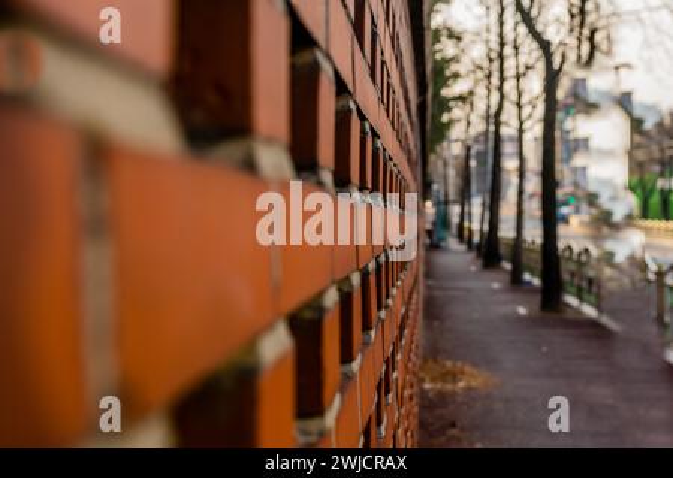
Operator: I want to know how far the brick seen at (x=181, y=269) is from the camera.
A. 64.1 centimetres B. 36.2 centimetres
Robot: B
